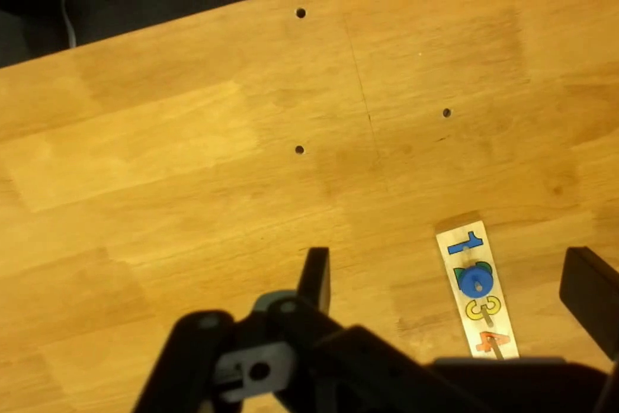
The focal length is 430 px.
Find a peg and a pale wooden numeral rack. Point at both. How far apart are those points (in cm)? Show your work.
Peg: at (477, 287), depth ≈ 49.5 cm
Pale wooden numeral rack: at (472, 326), depth ≈ 52.3 cm
Difference in the image plane ≈ 5.2 cm
Depth difference = 52.3 - 49.5 = 2.8 cm
Total distance = √(difference in the image plane² + depth difference²) = √(5.2² + 2.8²) = 5.9 cm
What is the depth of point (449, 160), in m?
0.47
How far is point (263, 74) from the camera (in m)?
0.44
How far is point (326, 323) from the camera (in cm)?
10.7
